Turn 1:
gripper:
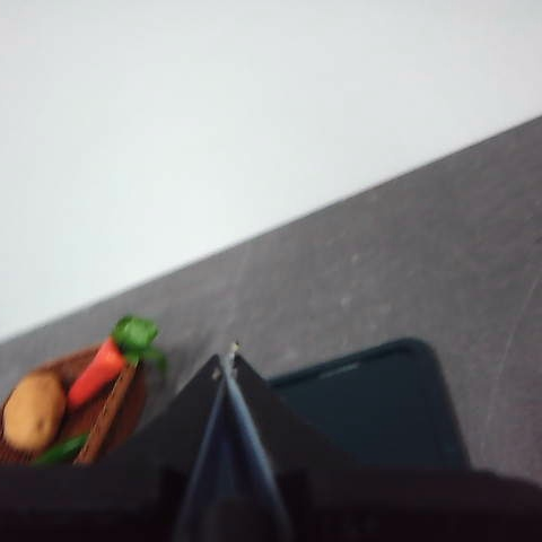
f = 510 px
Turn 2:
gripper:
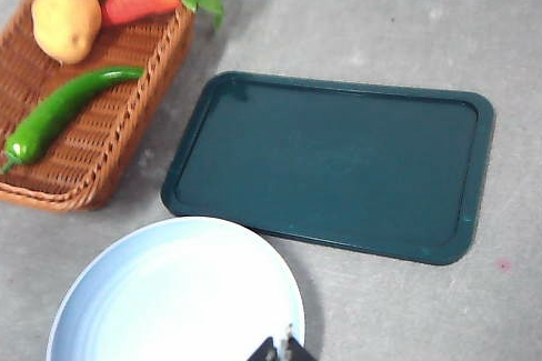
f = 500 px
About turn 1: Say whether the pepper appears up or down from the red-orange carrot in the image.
down

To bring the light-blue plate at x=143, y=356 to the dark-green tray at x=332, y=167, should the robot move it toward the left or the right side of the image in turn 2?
right

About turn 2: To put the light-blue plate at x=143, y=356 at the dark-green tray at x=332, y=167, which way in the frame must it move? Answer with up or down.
up

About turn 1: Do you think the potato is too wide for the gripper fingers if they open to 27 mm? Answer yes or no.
Yes

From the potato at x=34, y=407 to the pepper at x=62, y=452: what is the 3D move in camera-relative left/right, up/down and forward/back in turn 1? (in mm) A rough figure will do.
38 to the right, 40 down and 24 back

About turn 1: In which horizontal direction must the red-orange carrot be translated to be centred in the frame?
right

